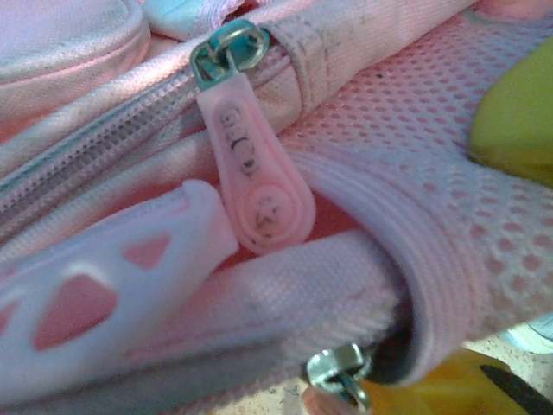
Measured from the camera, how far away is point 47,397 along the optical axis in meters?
0.048

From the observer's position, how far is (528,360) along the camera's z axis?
0.213m

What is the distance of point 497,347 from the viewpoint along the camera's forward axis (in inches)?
8.38

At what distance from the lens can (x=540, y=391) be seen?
20.1 cm
